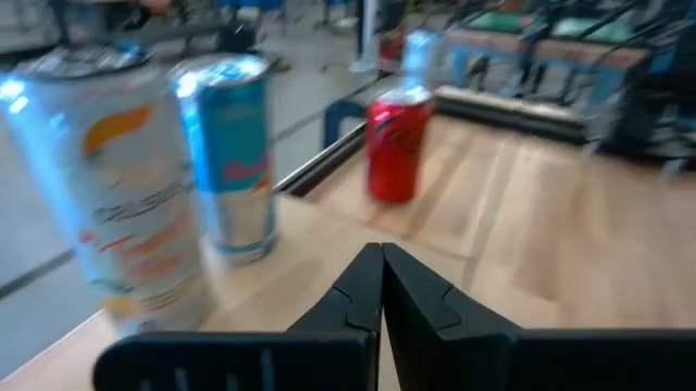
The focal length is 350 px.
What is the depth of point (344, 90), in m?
3.535
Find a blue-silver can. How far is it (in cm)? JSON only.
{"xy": [235, 152], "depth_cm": 21.0}
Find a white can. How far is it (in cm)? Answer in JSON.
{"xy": [103, 196], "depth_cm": 14.2}
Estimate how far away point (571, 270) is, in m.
0.334
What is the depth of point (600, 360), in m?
0.036
